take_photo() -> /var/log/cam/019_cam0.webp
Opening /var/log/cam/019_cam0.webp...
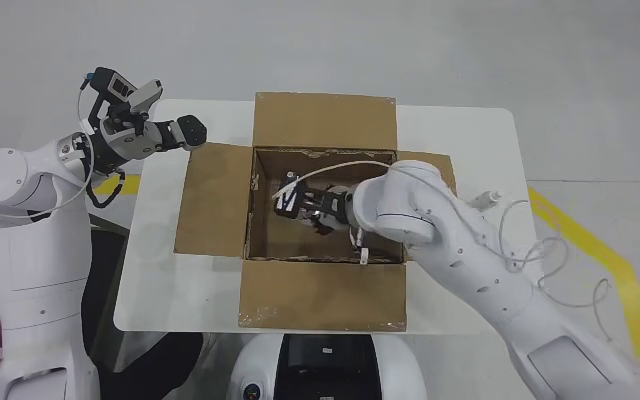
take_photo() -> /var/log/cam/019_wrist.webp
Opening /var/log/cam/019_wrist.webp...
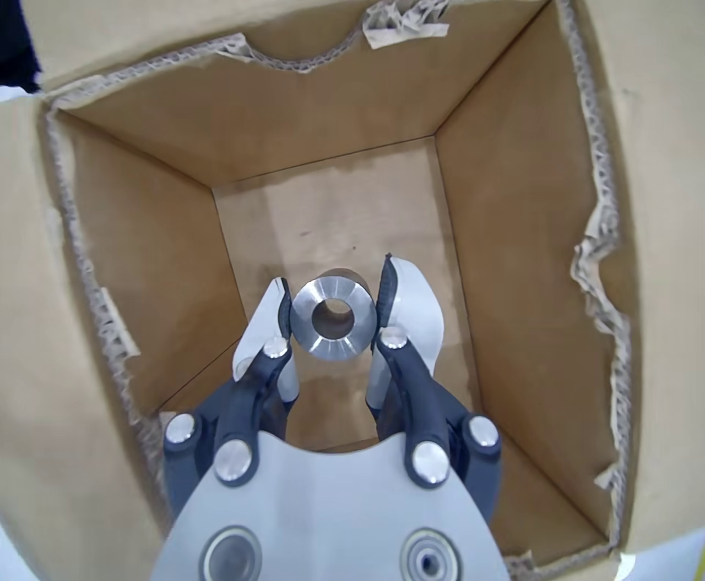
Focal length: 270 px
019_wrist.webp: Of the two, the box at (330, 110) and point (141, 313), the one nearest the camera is point (141, 313).
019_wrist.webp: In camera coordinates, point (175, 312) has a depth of 15 centimeters.
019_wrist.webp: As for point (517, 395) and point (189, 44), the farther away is point (517, 395).
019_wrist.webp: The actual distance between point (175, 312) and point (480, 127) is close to 23 centimeters.
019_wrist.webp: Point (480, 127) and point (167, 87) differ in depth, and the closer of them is point (167, 87).
